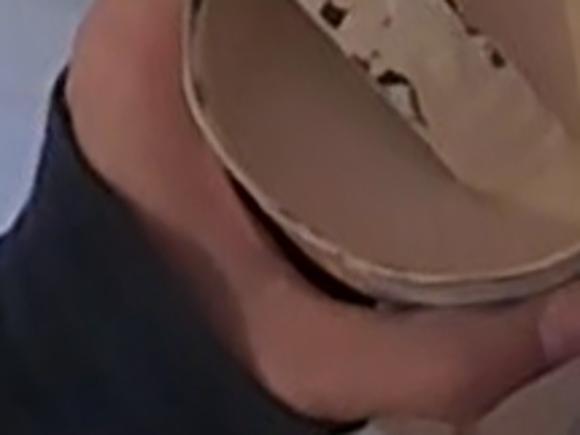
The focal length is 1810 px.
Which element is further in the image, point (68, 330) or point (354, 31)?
point (68, 330)

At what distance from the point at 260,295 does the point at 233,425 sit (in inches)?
0.94

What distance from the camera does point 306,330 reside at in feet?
1.02

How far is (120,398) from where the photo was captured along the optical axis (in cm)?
32.8

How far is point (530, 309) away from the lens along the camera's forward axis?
297 millimetres

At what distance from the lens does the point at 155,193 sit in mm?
320

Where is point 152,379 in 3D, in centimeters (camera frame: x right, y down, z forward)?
(-2.4, 2.9, 32.5)

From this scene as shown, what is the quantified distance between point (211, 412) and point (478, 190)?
6.1 cm

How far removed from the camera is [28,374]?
0.34 metres

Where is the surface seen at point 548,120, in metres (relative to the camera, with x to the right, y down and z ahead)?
(0.045, -0.017, 0.310)

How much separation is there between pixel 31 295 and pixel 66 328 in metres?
0.01

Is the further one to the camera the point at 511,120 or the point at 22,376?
the point at 22,376

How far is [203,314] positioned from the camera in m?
0.32

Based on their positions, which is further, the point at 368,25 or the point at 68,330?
the point at 68,330

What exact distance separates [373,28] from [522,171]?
0.119 ft

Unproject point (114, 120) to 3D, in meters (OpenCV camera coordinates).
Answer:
(-0.031, -0.017, 0.322)

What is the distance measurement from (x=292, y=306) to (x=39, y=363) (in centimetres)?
5.5

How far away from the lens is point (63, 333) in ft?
1.10

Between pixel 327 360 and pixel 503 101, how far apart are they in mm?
53

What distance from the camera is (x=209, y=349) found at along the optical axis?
0.32 metres

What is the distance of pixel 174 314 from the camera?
0.32m
